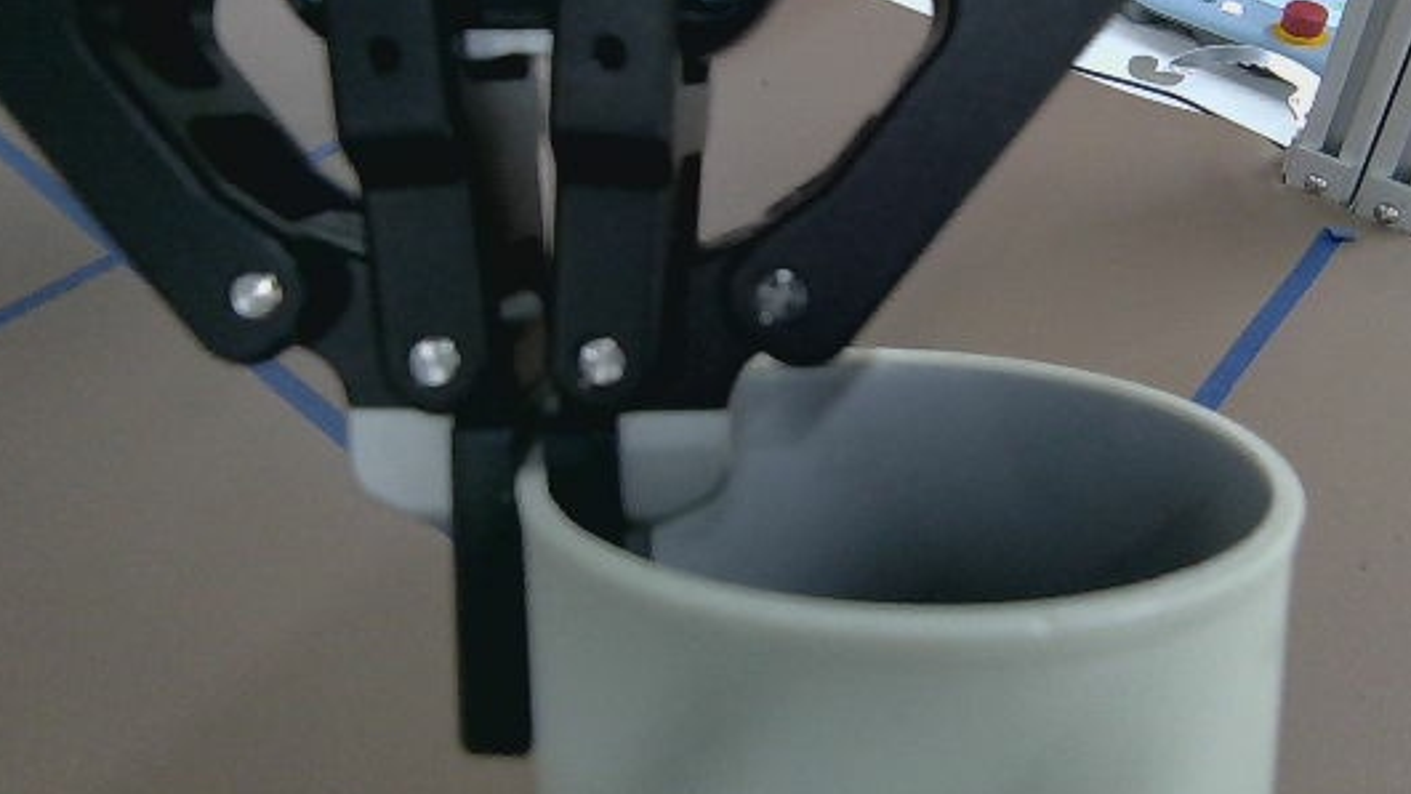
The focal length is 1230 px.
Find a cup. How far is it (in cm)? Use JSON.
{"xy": [959, 619], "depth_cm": 11.4}
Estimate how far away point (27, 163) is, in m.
0.58
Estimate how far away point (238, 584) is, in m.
0.40
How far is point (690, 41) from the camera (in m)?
0.13
